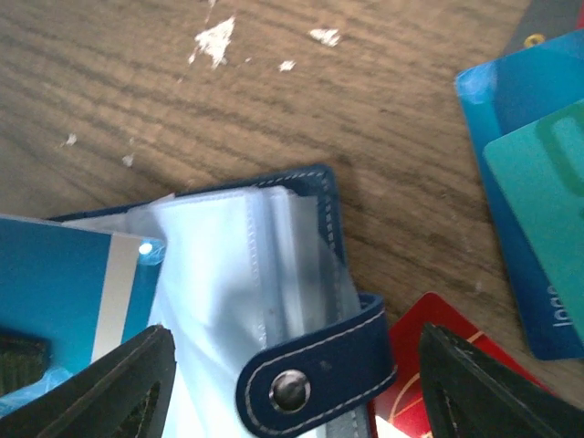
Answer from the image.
The direction the teal card at (538, 201) must move sideways to be horizontally centred in the image is left.
Best lateral move for the gripper to clear the blue card at (64, 284): right.
In image terms, the vertical direction the blue card at (64, 284) must move to reach the teal card at (538, 201) is up.
